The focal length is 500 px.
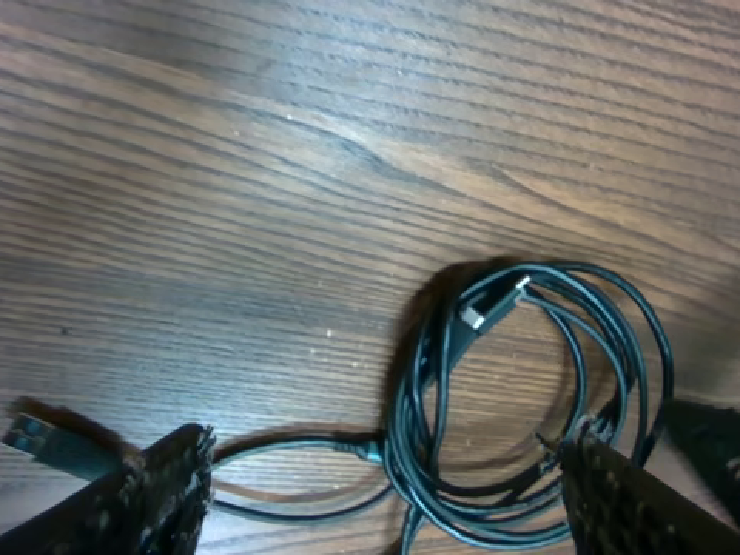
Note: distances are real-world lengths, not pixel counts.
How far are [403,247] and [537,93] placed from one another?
85 millimetres

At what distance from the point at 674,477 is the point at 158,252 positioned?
12.82 inches

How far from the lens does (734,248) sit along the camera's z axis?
261 mm

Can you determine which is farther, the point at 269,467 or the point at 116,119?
the point at 269,467

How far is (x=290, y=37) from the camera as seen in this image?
0.174 metres

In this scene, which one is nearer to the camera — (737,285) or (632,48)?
(632,48)

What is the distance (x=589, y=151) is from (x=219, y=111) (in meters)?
0.156

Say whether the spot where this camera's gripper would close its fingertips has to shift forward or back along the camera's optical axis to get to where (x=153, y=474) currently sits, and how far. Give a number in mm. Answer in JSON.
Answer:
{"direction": "back", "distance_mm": 19}

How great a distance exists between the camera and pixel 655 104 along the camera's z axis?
8.67 inches

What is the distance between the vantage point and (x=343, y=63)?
0.594 feet

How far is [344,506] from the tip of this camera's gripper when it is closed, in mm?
169

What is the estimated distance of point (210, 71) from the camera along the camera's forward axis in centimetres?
17.2

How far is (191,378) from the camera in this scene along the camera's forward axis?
0.204 m

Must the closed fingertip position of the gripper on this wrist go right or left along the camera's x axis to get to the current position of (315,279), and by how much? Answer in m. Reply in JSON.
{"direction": "left", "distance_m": 0.026}

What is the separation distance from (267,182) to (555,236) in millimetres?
131

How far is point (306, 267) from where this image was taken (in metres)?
0.202

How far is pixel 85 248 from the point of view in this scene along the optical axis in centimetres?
17.9

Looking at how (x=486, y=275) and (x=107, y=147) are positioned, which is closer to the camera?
(x=107, y=147)

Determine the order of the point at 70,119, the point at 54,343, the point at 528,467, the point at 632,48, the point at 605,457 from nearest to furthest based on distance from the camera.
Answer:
the point at 605,457 < the point at 70,119 < the point at 54,343 < the point at 632,48 < the point at 528,467

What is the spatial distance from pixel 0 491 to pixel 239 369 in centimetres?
10.0

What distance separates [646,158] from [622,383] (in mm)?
112

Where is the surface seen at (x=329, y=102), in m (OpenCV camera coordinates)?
(-0.015, -0.064, 0.184)

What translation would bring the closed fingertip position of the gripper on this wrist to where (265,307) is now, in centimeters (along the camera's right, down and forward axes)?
(-4.5, -2.2, 10.7)

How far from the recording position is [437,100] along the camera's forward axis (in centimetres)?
19.4

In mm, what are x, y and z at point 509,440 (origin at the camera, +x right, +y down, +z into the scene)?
(74, 86, 260)

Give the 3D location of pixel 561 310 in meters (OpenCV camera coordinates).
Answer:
(0.092, 0.016, 0.236)

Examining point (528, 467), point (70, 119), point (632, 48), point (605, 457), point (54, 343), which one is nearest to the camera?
point (605, 457)
